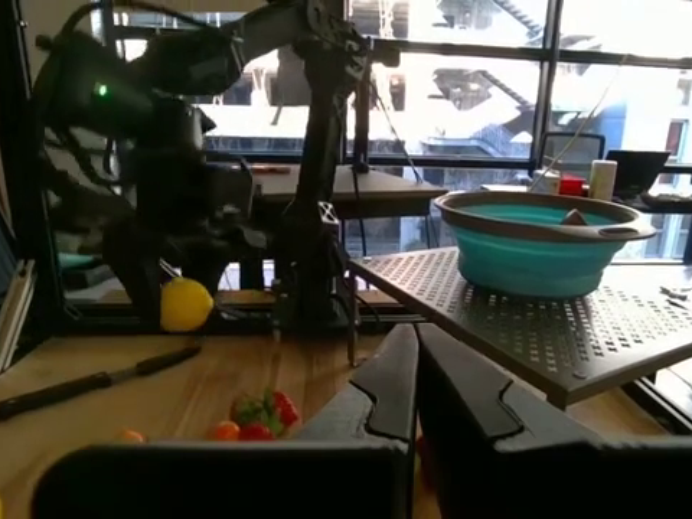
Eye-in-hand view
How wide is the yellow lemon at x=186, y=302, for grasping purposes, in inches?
~1.7 in
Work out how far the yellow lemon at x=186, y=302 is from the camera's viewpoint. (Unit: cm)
~37.9 cm
